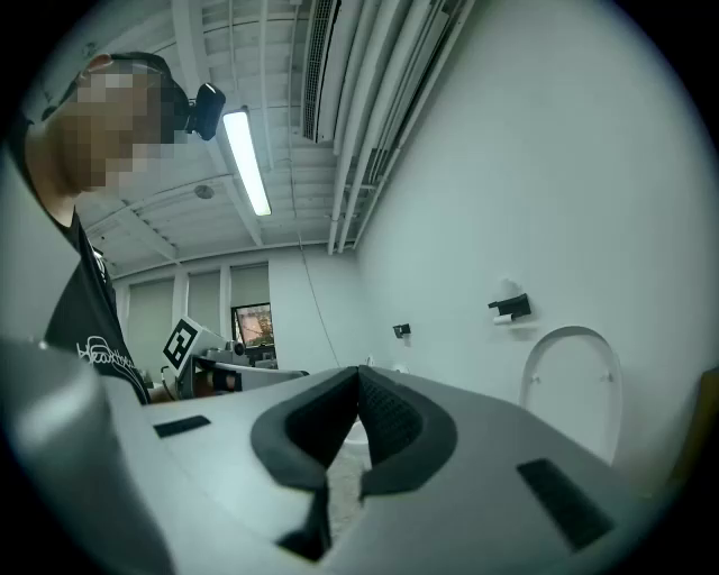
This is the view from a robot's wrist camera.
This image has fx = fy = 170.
Which is the closer of the two, the spot at pixel [445, 270] or the spot at pixel [240, 224]?
The spot at pixel [445, 270].
Which one is more in the foreground, the spot at pixel [225, 402] or the spot at pixel [291, 303]?
The spot at pixel [225, 402].
How far off is the spot at pixel [339, 359] from whoever took this picture? No need to be exact.
2.5 m.
camera to the spot at pixel [355, 234] distance pls
No need to be exact.
2.9 m.
Give me the direct distance from the spot at pixel [445, 270] to the spot at pixel [355, 234]. No need to be exact.
2.0 m.
How far away does the spot at pixel [227, 283] sit from the point where this was shot? No need to be exact.
2.5 m.
